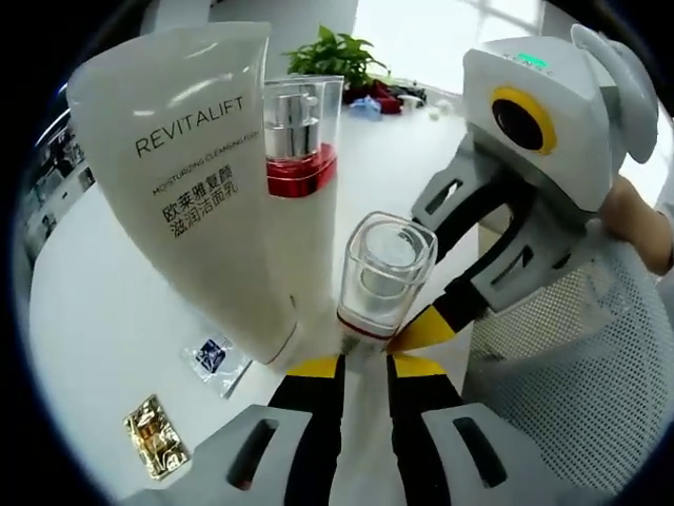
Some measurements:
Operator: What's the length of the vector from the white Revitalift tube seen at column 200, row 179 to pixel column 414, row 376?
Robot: approx. 3.9 inches
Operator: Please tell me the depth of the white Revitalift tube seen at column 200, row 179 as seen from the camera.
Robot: approx. 1.7 inches
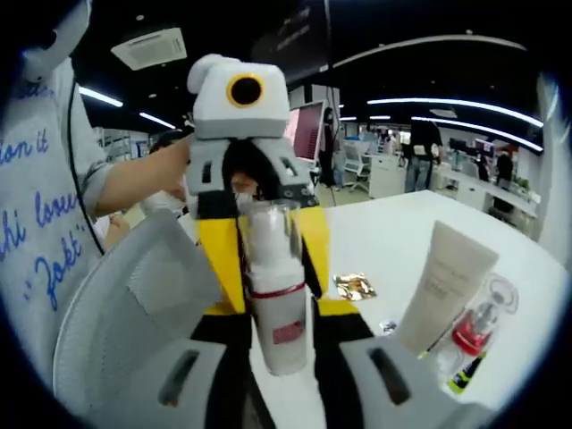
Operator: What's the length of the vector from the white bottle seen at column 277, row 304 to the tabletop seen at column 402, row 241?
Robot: approx. 17.9 inches
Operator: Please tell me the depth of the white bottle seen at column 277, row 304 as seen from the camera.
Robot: approx. 3.1 inches
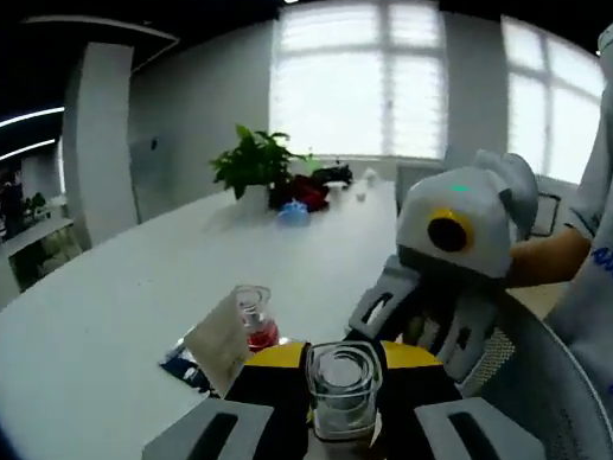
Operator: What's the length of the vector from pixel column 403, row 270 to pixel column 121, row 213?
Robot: approx. 120.1 inches
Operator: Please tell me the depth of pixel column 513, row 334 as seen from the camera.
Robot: approx. 6.2 inches
